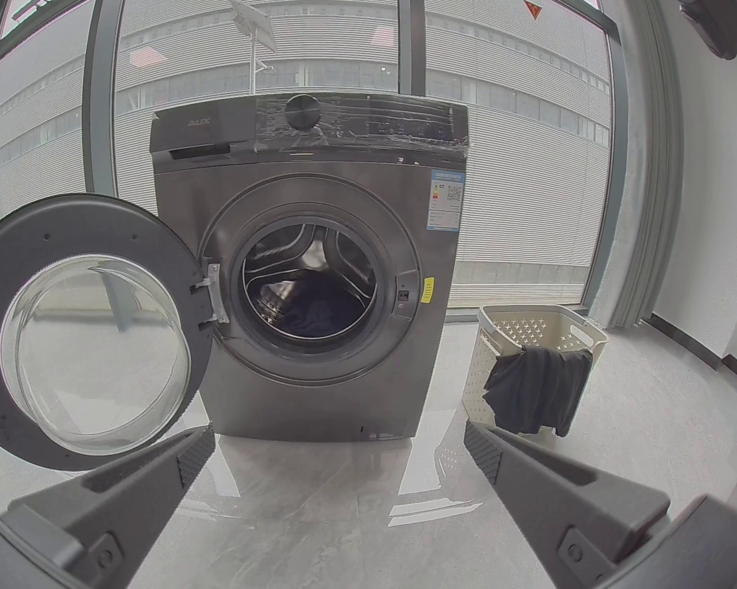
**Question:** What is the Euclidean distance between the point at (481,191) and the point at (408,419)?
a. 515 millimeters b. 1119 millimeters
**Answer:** b

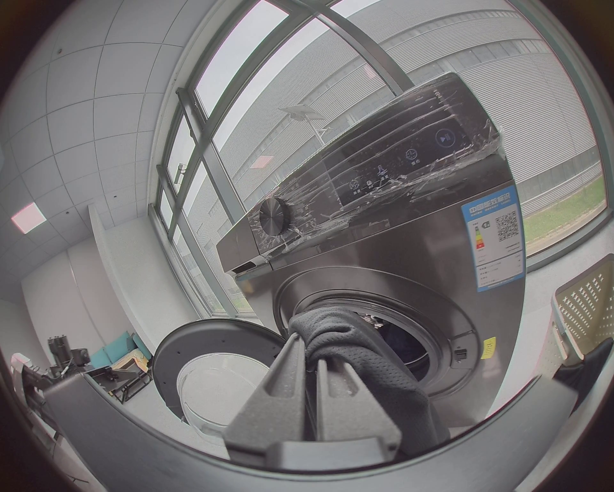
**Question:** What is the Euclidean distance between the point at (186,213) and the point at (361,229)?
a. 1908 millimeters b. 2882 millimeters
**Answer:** b

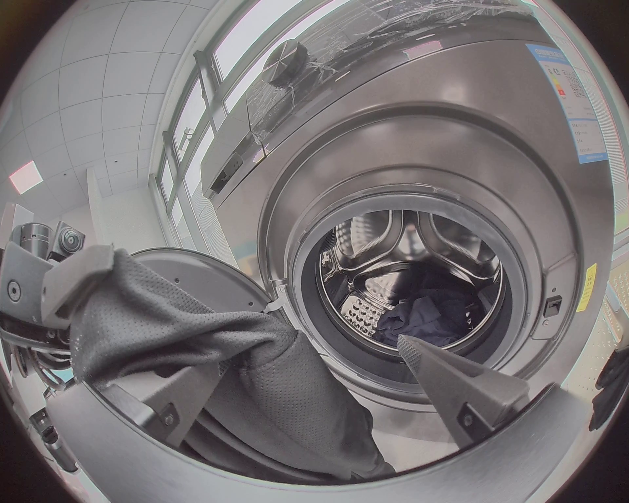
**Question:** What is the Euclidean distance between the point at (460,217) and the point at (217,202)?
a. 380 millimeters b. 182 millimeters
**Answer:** a

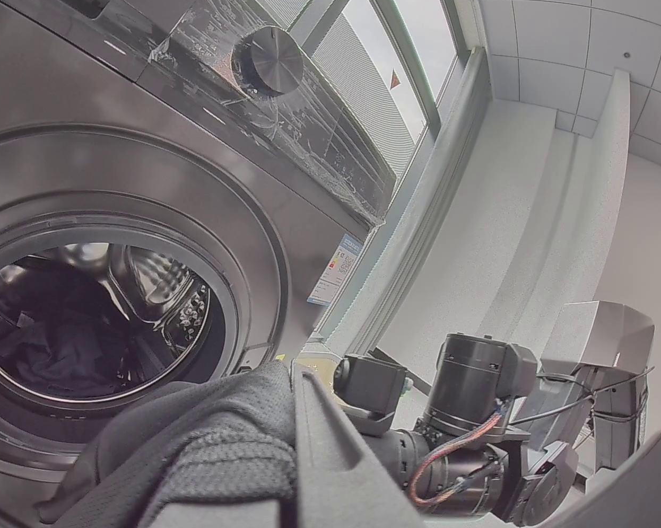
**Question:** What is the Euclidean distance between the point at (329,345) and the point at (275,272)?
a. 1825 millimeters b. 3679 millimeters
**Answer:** a

